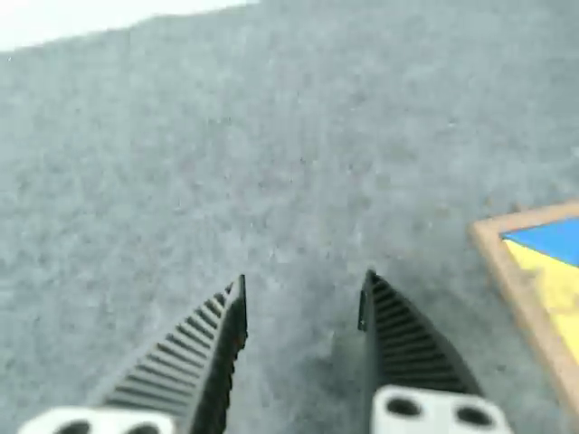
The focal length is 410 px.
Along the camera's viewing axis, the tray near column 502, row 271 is 18.5cm out.
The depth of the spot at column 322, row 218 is 22.1cm.
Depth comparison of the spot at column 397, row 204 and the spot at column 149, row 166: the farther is the spot at column 149, row 166.
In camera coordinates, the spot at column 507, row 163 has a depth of 22.5cm.
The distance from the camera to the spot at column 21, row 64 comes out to 33.9cm.
